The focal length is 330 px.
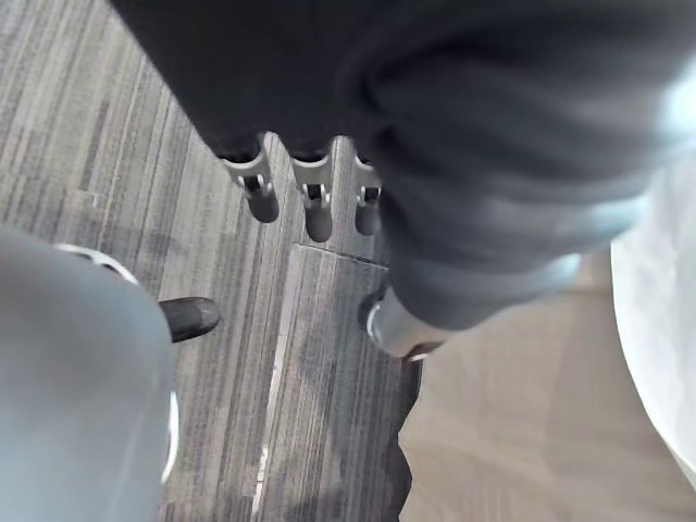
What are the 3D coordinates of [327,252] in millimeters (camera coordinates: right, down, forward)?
(-59, -37, 644)

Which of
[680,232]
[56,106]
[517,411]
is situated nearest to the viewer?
[680,232]

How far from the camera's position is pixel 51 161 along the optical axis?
0.471 metres

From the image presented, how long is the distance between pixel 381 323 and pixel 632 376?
28.6cm

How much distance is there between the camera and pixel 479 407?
0.380 m

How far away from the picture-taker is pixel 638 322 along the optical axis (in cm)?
25.7

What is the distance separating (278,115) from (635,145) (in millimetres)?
56

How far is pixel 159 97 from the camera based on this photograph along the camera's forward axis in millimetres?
540

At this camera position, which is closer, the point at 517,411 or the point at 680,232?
the point at 680,232

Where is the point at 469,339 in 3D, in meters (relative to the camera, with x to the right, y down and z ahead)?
(0.139, 0.085, 0.410)

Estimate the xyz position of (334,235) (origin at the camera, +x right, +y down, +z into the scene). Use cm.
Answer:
(-4.7, -7.2, 65.4)

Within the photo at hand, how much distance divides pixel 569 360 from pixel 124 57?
2.452ft

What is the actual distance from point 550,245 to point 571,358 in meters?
0.315

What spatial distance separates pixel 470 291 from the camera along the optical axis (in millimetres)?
67

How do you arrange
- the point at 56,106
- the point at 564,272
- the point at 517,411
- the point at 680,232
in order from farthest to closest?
the point at 56,106, the point at 517,411, the point at 680,232, the point at 564,272

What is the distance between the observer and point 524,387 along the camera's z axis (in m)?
0.340

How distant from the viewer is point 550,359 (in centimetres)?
32.3

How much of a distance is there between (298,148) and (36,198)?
1.819 feet

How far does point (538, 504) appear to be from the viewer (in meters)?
0.312

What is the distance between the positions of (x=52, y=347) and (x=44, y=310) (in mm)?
19

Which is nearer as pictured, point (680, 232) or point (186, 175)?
point (680, 232)

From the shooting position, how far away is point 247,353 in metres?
0.561

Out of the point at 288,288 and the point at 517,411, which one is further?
the point at 288,288
